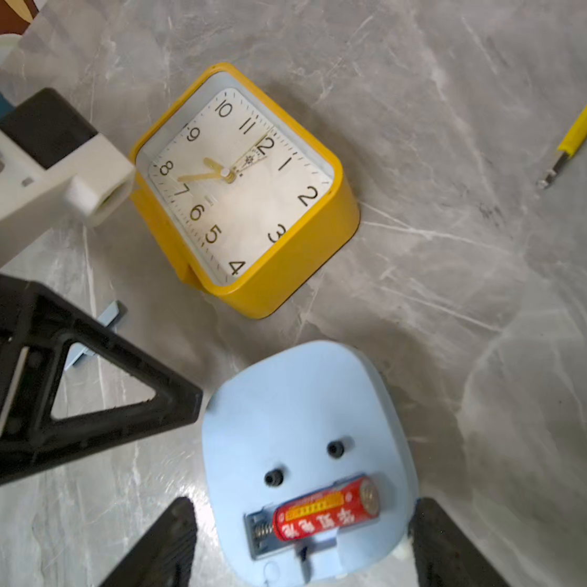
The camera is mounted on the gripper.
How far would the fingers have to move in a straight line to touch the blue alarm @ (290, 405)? 6.7cm
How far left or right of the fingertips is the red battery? right 0.9cm
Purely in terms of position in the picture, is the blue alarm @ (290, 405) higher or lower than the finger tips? higher
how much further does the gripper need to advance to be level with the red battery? 2.6cm
